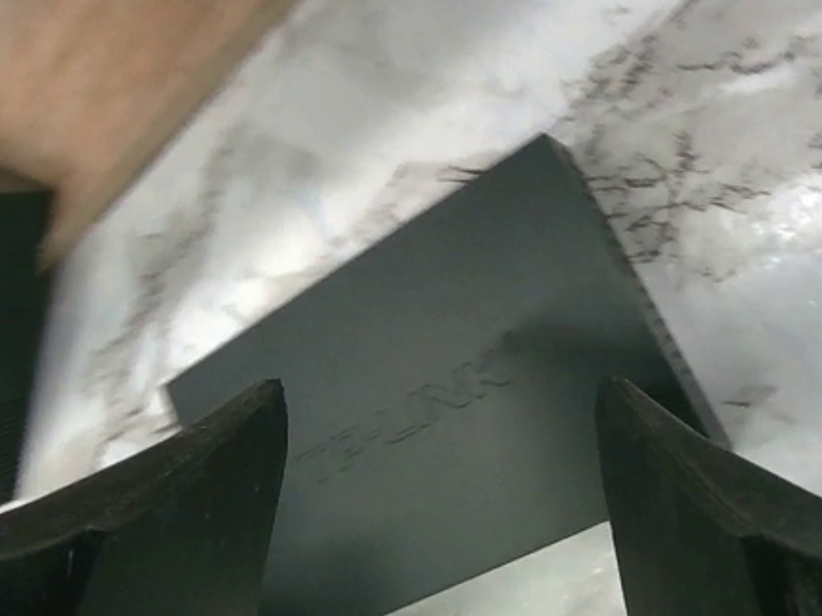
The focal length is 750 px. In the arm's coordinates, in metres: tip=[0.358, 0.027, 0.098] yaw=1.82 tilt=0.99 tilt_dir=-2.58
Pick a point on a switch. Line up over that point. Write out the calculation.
Switch: pixel (430, 334)
Spot straight below the gripper: (536, 381)
Gap right in the picture ≈ -0.032 m
Gap up in the picture ≈ 0.013 m
Picture right, in the arm's axes = (cos(yaw), sin(yaw)) = (cos(1.82), sin(1.82)) = (-0.247, 0.969)
Picture up, in the arm's axes = (-sin(yaw), cos(yaw)) = (-0.969, -0.247)
Move = gap right · picture right + gap up · picture up = -0.032 · (-0.247, 0.969) + 0.013 · (-0.969, -0.247) = (-0.005, -0.034) m
New position = tip + move = (0.358, 0.027) + (-0.005, -0.034) = (0.353, -0.007) m
Length of the move = √((-0.005)² + (-0.034)²) = 0.034 m
Lined up before moving (within 0.02 m)? 0.034 ≥ 0.02, so no
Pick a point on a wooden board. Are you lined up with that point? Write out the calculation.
Wooden board: pixel (108, 12)
Spot straight below the gripper: (536, 381)
Gap right in the picture ≈ -0.173 m
Gap up in the picture ≈ 0.137 m
Picture right, in the arm's axes = (cos(yaw), sin(yaw)) = (cos(1.82), sin(1.82)) = (-0.247, 0.969)
Picture up, in the arm's axes = (-sin(yaw), cos(yaw)) = (-0.969, -0.247)
Move = gap right · picture right + gap up · picture up = -0.173 · (-0.247, 0.969) + 0.137 · (-0.969, -0.247) = (-0.090, -0.201) m
New position = tip + move = (0.358, 0.027) + (-0.090, -0.201) = (0.268, -0.174) m
Length of the move = √((-0.090)² + (-0.201)²) = 0.220 m
Lined up (within 0.02 m)? 0.220 ≥ 0.02, so no
